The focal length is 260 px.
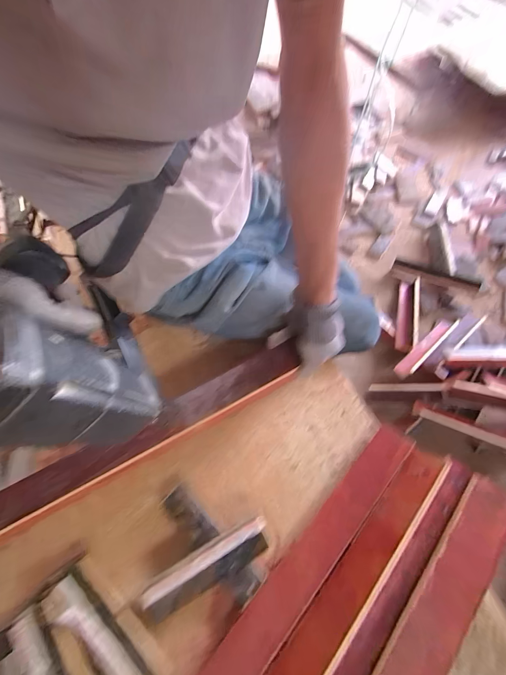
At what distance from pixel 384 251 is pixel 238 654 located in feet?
4.810

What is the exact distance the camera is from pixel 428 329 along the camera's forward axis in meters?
1.107

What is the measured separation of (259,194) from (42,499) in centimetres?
56.5

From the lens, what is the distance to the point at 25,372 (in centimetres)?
15.0

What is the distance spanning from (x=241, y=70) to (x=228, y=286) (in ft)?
0.802

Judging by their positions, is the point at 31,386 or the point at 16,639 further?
the point at 16,639

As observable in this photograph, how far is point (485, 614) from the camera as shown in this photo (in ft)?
1.096

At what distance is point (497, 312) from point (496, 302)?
2.22 inches

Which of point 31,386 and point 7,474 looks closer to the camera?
point 31,386

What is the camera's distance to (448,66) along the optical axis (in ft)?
5.916

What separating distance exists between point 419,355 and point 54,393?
1.169 m

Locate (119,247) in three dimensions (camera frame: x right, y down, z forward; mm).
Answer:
(-176, -119, 347)

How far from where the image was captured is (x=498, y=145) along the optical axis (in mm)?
1477

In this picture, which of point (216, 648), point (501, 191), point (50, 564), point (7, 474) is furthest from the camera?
point (501, 191)

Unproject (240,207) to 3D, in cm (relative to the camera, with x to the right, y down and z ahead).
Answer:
(-2.1, -21.4, 43.5)

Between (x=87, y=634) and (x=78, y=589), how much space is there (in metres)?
0.046

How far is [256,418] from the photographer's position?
0.437 meters

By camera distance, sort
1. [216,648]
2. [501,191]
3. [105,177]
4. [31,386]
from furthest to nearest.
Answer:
[501,191], [216,648], [105,177], [31,386]

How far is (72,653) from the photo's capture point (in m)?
0.296

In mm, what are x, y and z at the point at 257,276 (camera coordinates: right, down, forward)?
(8, -103, 445)

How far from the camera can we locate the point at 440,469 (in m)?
0.347

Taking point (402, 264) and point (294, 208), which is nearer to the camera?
point (294, 208)

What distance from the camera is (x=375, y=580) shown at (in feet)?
0.997
